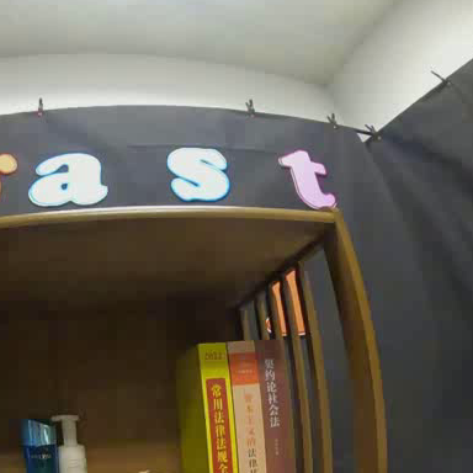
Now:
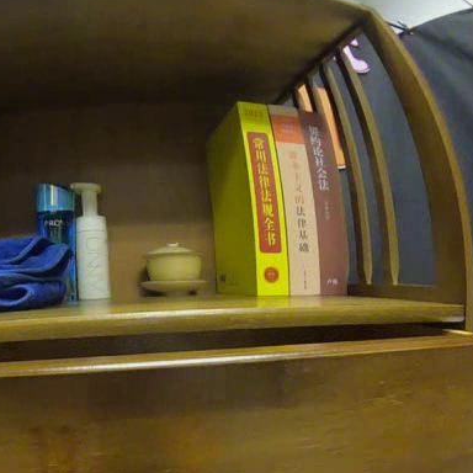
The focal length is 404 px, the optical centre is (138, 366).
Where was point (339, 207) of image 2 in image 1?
[287, 436]
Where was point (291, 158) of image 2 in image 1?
[245, 401]
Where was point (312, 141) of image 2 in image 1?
[266, 376]
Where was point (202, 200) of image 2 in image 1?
[170, 417]
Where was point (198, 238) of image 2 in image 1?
[167, 457]
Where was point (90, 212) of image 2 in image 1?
[70, 442]
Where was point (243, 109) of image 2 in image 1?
[203, 350]
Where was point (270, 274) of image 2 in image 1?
out of view
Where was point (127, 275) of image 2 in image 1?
out of view
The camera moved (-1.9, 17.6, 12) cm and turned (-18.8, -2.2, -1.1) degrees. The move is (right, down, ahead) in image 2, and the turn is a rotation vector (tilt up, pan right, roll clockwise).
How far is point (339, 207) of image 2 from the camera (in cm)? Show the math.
Match in image 1: (287, 436)
Lens distortion: too large to triangulate
Depth ≈ 43.7 cm
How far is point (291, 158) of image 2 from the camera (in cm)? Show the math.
Match in image 1: (245, 401)
Lens distortion: too large to triangulate
Depth ≈ 42.1 cm
